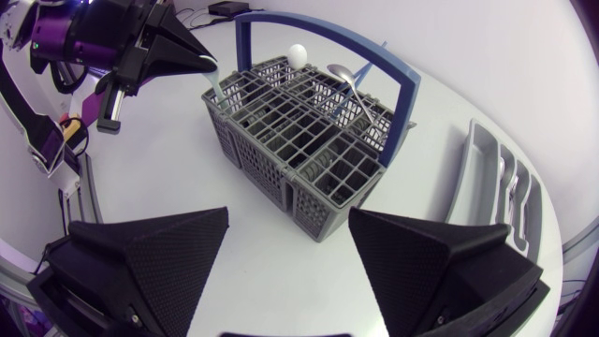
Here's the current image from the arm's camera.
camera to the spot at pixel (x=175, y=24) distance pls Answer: 14.5 centimetres.
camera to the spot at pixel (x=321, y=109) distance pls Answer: 22.4 centimetres.
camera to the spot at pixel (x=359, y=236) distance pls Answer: 8.9 centimetres.
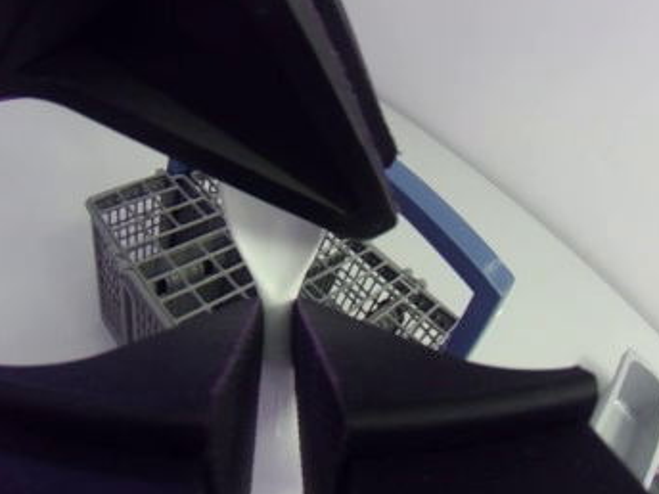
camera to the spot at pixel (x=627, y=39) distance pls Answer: 47.5 centimetres.
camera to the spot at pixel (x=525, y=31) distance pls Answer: 59.5 centimetres.
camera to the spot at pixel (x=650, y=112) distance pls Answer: 48.8 centimetres.
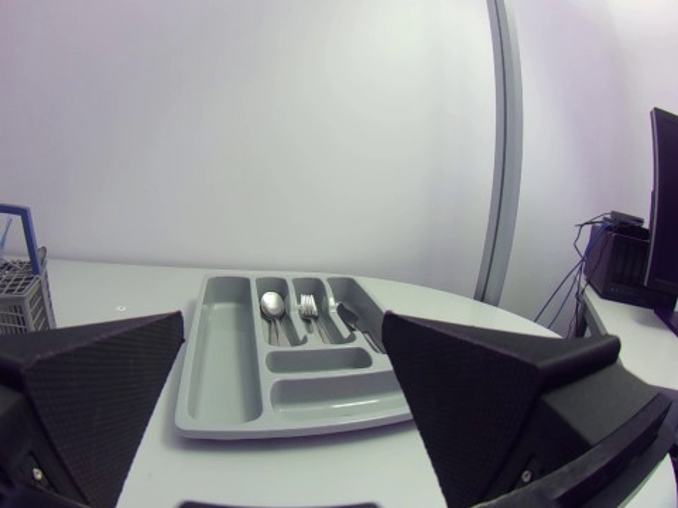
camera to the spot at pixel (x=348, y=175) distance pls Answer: 80.2 centimetres.
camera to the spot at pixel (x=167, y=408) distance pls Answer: 28.1 centimetres.
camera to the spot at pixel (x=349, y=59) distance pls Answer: 72.2 centimetres.
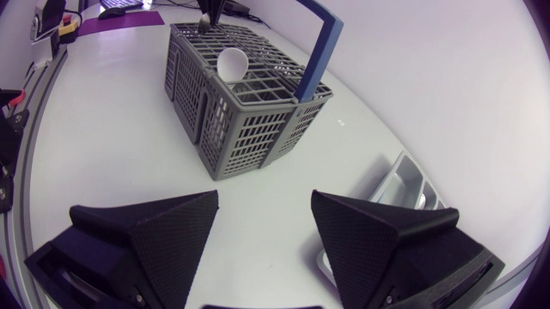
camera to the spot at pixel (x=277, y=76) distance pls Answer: 19.7 centimetres.
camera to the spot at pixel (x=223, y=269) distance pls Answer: 16.2 centimetres.
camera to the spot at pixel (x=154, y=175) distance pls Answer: 20.0 centimetres.
